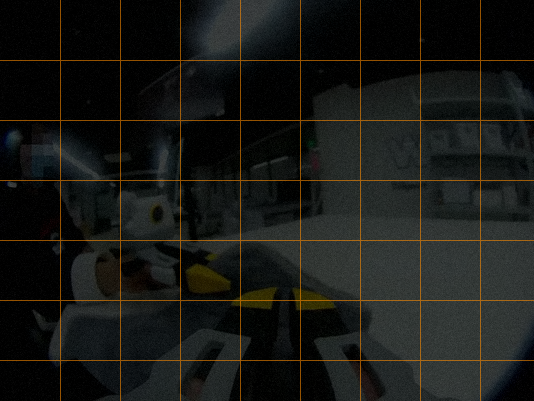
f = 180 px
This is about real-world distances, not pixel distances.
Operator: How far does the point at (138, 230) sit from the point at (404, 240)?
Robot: About 61.5 centimetres
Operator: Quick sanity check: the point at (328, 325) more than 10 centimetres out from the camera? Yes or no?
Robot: No
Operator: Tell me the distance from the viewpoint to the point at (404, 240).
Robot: About 42.5 centimetres
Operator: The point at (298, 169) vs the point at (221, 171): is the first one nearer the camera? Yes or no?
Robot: Yes
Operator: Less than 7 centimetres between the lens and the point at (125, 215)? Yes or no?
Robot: No
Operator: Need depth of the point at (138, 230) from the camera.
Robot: About 17.6 centimetres
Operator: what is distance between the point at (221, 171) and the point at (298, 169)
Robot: About 290.2 centimetres
